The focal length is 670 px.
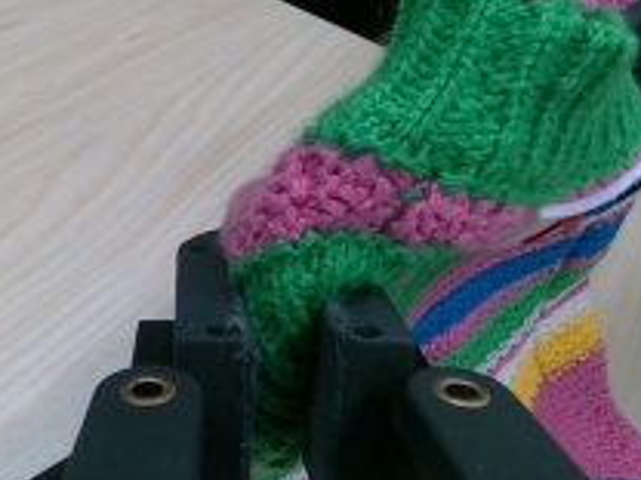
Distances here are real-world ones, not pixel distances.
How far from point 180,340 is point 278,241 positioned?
0.066 feet

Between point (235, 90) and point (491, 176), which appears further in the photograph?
point (235, 90)

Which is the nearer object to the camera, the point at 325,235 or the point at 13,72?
the point at 325,235

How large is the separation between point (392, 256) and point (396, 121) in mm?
18

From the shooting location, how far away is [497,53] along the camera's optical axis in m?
0.09

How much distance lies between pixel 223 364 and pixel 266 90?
0.32m

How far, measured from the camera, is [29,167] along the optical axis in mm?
288

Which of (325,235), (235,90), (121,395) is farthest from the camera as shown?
(235,90)

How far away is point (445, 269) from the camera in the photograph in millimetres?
114

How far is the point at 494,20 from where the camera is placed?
91mm

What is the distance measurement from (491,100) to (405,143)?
1.2cm

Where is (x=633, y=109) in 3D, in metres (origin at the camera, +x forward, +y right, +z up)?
(0.118, 0.050, 0.021)

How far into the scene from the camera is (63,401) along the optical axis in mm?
213

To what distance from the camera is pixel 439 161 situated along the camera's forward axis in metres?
0.09

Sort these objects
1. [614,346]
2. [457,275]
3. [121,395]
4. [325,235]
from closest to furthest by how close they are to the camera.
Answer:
[121,395], [325,235], [457,275], [614,346]

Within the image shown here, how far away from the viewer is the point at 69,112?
32.5 centimetres

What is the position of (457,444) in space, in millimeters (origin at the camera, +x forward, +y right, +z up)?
(67, 13, -20)

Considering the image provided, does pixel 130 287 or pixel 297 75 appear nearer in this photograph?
pixel 130 287

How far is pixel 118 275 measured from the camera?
25.8 centimetres

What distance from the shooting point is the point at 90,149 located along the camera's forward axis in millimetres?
309

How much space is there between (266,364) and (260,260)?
0.01 m

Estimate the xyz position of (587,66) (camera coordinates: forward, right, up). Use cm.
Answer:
(9.4, 3.4, 2.3)

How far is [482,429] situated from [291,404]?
3.2 centimetres
